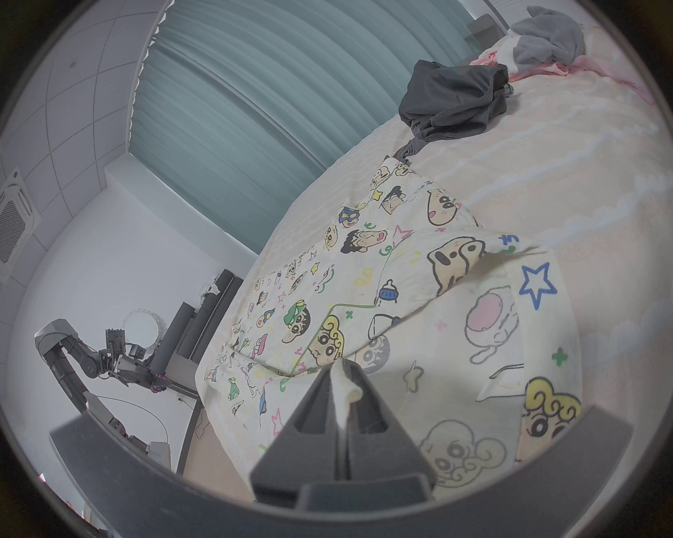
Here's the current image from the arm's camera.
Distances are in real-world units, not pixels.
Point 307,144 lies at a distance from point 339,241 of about 1.4 metres.
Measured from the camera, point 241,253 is 2.3 metres away.
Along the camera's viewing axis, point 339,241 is 0.3 metres out.
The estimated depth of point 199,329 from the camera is 1.7 metres.
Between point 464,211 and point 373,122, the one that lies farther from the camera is point 373,122.
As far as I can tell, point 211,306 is 1.9 metres from the camera.
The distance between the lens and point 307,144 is 1.3 metres.
